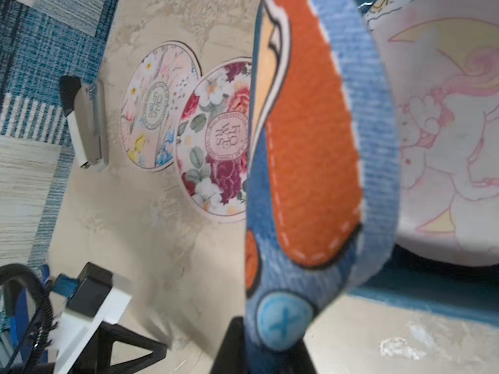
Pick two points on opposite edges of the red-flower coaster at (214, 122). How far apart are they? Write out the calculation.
Real size ~ 17.2 cm
Edges: (210, 216), (214, 69)
Size in the image = sqrt((214 - 210)**2 + (216 - 69)**2) = 147 px
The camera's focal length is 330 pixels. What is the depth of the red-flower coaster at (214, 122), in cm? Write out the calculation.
Distance from the camera = focal length * real size / size in the image = 330 * 17.2 / 147 = 38.6 cm
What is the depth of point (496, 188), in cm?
20.7
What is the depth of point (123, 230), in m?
0.49
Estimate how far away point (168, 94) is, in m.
0.47
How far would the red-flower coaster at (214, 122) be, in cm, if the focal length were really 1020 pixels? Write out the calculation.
Distance from the camera = focal length * real size / size in the image = 1020 * 17.2 / 147 = 119.3 cm
